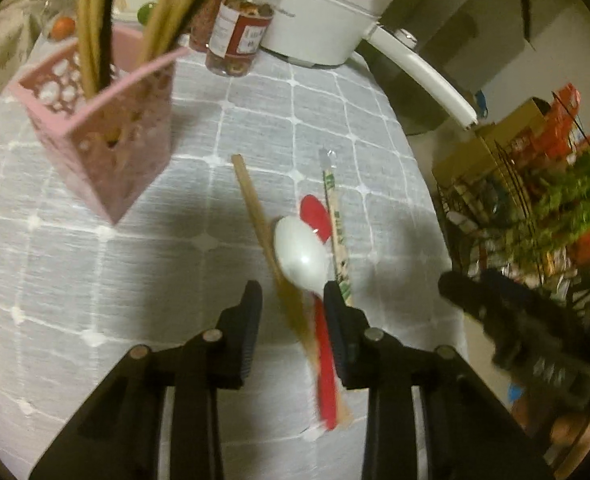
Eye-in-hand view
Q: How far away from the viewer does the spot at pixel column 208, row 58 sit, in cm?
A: 20.2 cm
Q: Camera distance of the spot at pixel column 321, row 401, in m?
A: 0.144 m
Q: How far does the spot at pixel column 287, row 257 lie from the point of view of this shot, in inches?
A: 6.4 in
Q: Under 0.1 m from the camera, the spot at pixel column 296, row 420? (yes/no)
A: No
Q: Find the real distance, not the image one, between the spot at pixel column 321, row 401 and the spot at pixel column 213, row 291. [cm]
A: 10.6 cm
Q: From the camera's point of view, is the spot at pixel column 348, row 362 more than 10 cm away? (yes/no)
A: No
